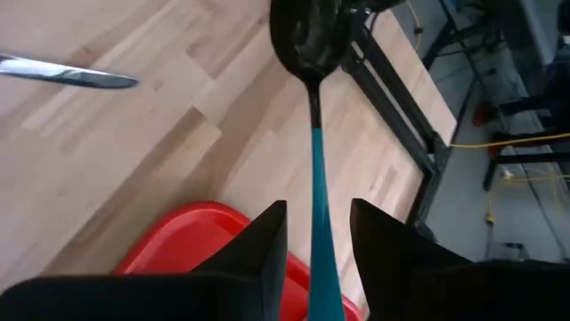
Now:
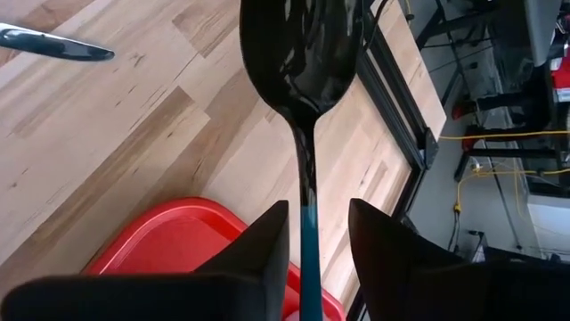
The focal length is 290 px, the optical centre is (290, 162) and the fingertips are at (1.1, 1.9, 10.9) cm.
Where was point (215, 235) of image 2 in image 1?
[227, 237]
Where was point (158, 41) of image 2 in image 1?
[174, 68]
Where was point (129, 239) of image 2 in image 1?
[151, 240]
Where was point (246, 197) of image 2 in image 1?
[257, 201]
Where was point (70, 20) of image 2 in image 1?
[104, 57]
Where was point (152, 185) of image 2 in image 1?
[172, 192]
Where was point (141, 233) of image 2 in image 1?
[162, 234]
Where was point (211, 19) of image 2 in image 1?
[219, 46]
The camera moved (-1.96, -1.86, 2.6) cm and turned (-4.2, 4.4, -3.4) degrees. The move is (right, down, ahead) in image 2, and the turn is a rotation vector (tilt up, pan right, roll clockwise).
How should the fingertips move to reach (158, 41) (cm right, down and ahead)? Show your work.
Match in image 1: (174, 68)
Lens distortion: small
Without the rotation = (174, 68) rotated by (4.2, -4.4, 3.4) degrees = (150, 32)
Disparity in y = 32 - 41 = -9 px, too small to triangulate
Estimated depth ≈ 25.9 cm
Right of the camera = (x - centre x) · depth / focal length = (158 - 290) · 25.9 / 290 = -11.8 cm
Down from the camera = (y - centre y) · depth / focal length = (41 - 162) · 25.9 / 290 = -10.8 cm
From the fingertips = (right, down, depth) - fingertips = (-11.8, -10.8, 25.9) - (1.1, 1.9, 10.9) = (-12.9, -12.7, 15.0) cm
Between the fingers? no
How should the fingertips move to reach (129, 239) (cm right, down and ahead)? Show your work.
Match in image 1: (151, 240)
Lens distortion: small
Without the rotation = (151, 240) rotated by (4.2, -4.4, 3.4) degrees = (121, 211)
Disparity in y = 211 - 239 = -28 px
Pixels from centre = 211 - 162 = 49 px
Depth = (focal length · move down - pixels from centre · move ahead) / disparity = (290 · (-1.86) - 49 · 2.6) / (-28) = (-539.4 - 127.4) / (-28) = -666.8 / (-28) = 23.8 cm
Right of the camera ≈ -13.4 cm
Down from the camera ≈ 6.4 cm
From the fingertips = (right, down, depth) - fingertips = (-13.4, 6.4, 23.8) - (1.1, 1.9, 10.9) = (-14.5, 4.5, 12.9) cm
Between the fingers? no
